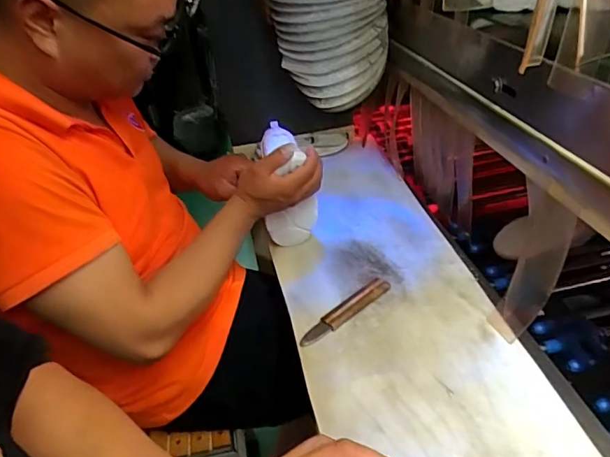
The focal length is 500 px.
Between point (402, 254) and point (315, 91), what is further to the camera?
point (315, 91)

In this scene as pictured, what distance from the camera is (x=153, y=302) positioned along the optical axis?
627 millimetres

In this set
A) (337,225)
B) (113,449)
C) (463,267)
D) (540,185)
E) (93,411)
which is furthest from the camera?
(337,225)

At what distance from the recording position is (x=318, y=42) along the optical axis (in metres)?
0.914

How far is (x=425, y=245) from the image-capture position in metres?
0.844

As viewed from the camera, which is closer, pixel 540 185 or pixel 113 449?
pixel 113 449

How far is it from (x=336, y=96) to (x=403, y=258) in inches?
15.83

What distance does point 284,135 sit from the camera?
805 mm

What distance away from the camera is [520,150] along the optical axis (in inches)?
24.28

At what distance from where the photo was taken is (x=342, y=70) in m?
0.985

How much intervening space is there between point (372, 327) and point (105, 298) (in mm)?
347

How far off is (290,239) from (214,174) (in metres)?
0.169

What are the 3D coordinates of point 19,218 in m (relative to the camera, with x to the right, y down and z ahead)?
(-0.302, -0.011, 0.531)

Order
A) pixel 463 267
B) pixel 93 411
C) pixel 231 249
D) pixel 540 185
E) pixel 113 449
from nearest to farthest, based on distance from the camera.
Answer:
pixel 113 449
pixel 93 411
pixel 540 185
pixel 231 249
pixel 463 267

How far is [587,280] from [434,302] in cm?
28.4

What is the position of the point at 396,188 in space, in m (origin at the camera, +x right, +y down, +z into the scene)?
(0.187, -0.082, 1.024)

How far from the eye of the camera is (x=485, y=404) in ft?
1.846

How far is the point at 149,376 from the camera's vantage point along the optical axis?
763mm

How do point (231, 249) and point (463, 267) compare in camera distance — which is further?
point (463, 267)

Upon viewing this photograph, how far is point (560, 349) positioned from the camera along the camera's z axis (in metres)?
0.675

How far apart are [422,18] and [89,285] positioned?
66.8 centimetres

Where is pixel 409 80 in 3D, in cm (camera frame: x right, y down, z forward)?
(19.6, -27.8, 94.5)

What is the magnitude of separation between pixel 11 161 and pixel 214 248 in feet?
0.858
